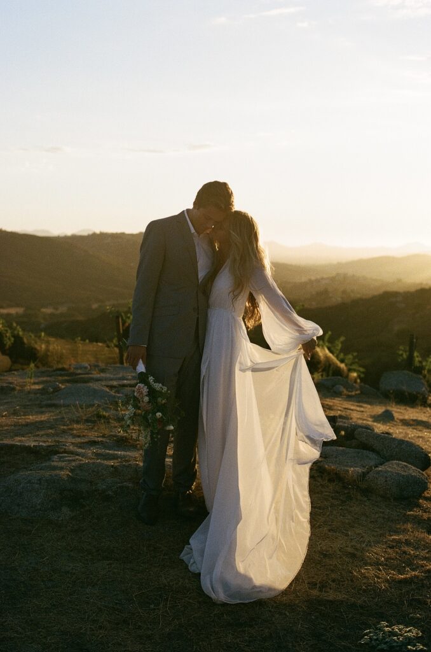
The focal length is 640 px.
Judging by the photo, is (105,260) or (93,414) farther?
(105,260)

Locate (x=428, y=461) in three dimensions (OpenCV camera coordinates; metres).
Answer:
(2.10, 1.34, 6.27)

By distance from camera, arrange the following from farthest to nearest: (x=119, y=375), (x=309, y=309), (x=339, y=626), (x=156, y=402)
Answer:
(x=309, y=309) > (x=119, y=375) > (x=156, y=402) > (x=339, y=626)

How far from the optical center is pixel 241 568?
3680mm

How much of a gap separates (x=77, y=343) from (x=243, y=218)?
1324cm

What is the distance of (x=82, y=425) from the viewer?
6.79 meters

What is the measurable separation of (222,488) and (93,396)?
4.70 metres

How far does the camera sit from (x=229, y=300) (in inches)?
164

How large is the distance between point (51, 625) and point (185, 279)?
218 cm

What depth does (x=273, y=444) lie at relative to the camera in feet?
13.9

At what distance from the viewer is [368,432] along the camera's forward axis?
259 inches

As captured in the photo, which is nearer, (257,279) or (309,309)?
(257,279)

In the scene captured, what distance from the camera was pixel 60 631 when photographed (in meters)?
3.22

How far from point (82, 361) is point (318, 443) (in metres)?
10.4

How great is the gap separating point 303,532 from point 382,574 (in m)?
0.55

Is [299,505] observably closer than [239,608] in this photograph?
No

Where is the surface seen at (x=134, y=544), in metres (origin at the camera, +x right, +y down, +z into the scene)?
(-0.54, 1.44, 4.22)

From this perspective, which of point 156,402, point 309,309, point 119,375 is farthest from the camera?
point 309,309

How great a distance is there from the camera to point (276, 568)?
3.82 metres

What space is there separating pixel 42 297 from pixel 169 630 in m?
56.4

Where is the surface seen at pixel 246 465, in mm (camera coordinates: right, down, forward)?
(192, 864, 3963)

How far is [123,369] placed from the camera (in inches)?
459

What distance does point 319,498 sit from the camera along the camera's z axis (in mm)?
5203
